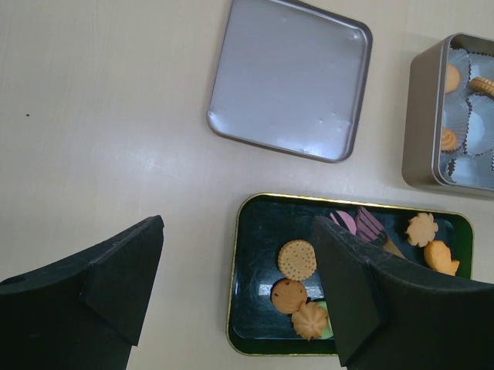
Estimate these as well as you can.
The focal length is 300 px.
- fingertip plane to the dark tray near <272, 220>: 11.7cm
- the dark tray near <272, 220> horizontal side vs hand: right
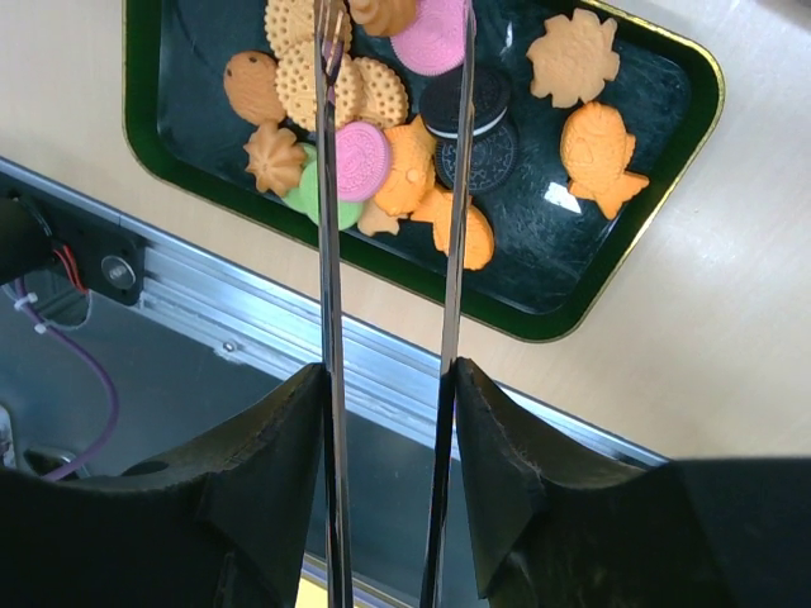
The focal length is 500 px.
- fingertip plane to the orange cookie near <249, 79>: 20.9cm
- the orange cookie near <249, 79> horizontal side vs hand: left
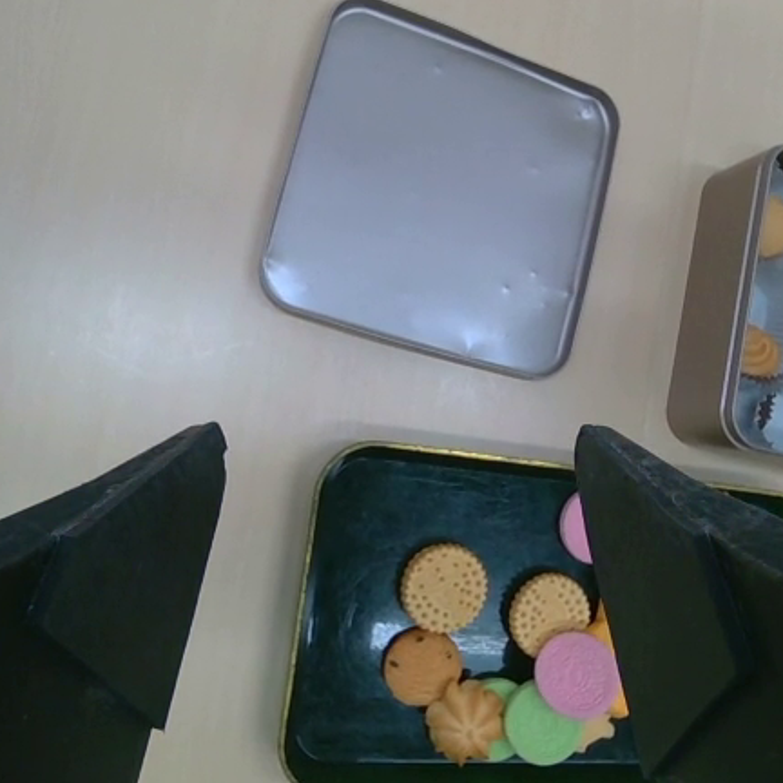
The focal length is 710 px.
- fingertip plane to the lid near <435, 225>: 23.6cm
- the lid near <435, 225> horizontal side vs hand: right
